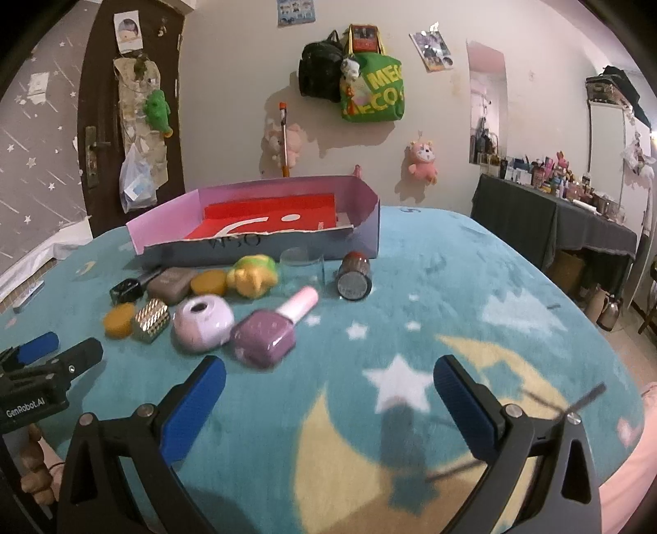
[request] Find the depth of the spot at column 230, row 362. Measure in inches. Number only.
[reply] 5.9
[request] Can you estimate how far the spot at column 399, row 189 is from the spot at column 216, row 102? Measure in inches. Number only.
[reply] 46.7
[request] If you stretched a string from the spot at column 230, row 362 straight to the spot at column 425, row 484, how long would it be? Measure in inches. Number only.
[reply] 5.3
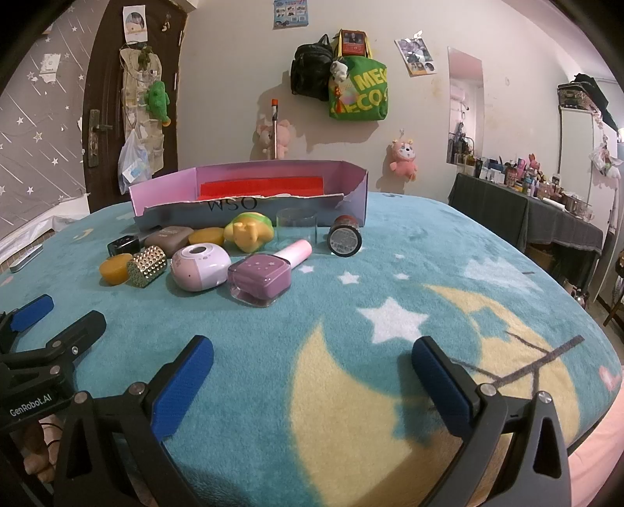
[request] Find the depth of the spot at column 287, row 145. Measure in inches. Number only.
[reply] 47.6
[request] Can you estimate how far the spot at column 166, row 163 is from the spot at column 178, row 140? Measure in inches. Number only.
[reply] 7.9
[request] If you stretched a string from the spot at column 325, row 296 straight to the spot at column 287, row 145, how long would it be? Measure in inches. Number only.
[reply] 50.6
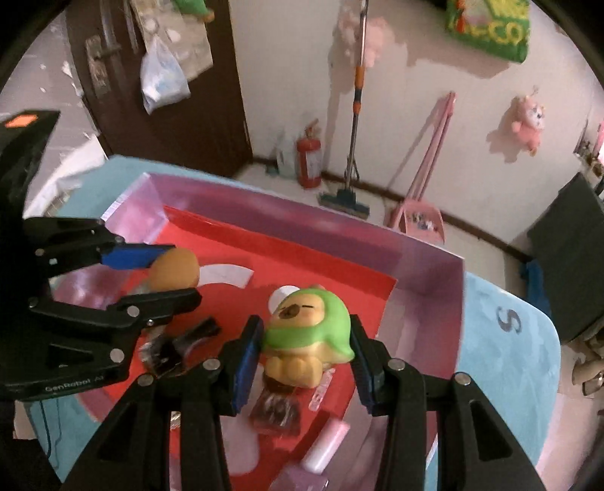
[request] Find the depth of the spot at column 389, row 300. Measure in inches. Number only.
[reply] 7.4
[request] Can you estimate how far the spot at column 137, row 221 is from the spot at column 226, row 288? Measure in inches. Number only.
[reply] 5.4
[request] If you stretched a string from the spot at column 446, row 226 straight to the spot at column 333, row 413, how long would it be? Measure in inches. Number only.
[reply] 51.2
